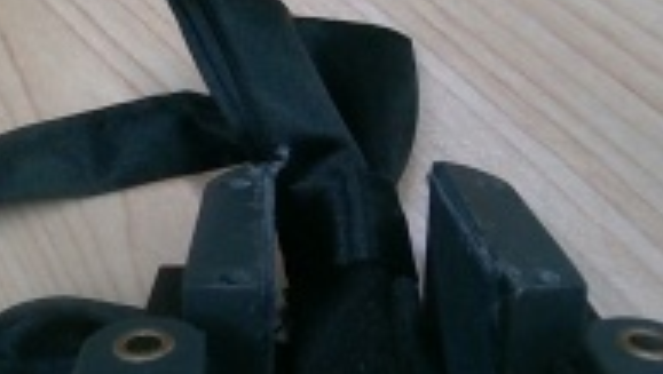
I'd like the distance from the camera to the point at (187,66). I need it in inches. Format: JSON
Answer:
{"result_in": 5.4}
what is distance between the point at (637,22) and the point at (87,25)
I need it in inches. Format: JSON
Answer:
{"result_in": 4.1}
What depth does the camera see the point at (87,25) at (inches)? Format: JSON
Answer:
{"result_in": 5.7}
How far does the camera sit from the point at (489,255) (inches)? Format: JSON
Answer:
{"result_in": 3.0}
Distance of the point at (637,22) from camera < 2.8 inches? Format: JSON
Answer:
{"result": false}
